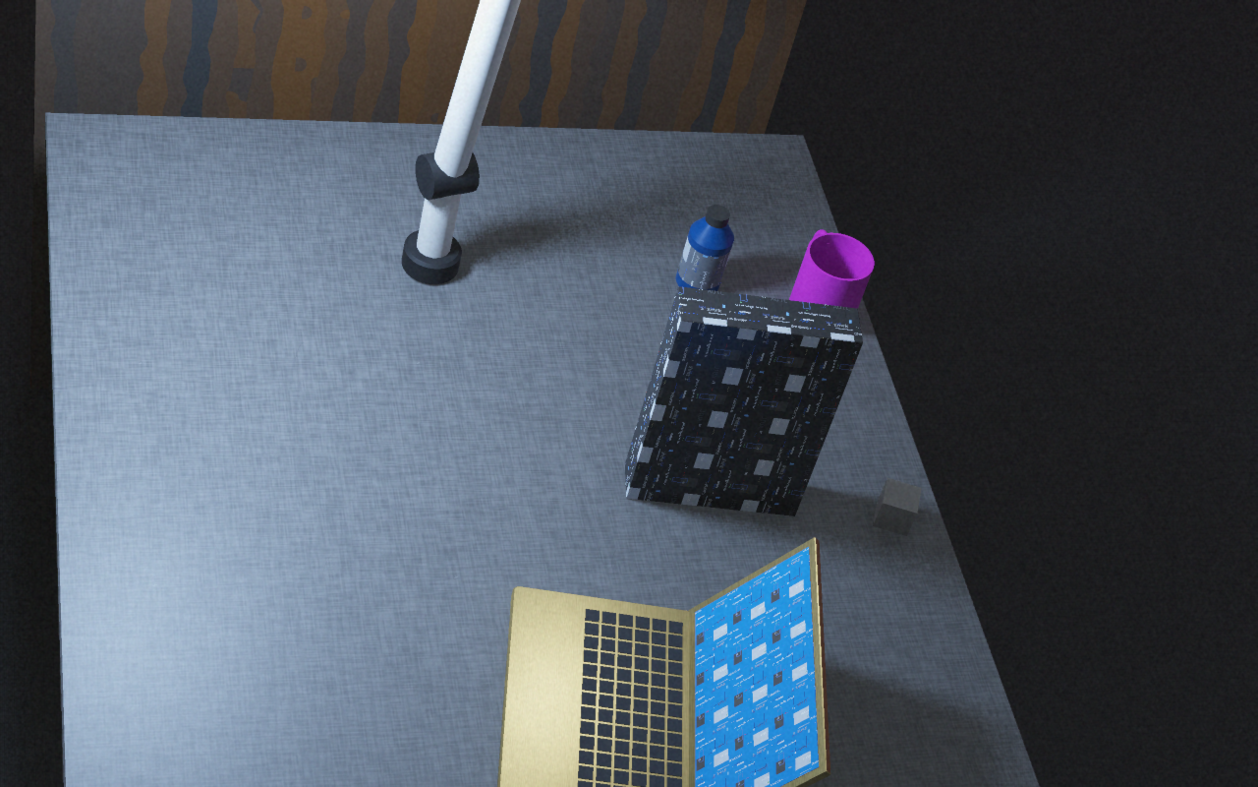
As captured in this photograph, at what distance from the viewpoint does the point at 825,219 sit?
10.021 ft

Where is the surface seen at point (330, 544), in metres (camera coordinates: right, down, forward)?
(-0.333, 0.169, 2.496)

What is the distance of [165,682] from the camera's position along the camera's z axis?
232.7 centimetres

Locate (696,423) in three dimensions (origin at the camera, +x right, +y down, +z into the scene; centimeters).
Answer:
(7.7, 3.4, 254.0)

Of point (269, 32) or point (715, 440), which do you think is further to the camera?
point (269, 32)

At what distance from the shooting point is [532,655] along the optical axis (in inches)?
95.71

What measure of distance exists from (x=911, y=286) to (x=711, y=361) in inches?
65.02

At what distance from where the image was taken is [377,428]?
103.50 inches

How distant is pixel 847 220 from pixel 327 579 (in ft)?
6.283

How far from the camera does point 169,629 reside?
2.374 m

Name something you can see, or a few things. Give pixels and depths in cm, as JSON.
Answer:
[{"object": "bottle", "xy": [707, 251], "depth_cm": 284.0}, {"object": "box", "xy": [740, 400], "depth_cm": 251.6}]

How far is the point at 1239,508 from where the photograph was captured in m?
3.832

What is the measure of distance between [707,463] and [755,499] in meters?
0.088

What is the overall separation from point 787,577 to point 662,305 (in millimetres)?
565

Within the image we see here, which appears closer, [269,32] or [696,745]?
[696,745]

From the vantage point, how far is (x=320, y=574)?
2.465m

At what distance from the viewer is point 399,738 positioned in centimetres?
233.8

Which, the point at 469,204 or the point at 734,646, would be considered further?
the point at 469,204
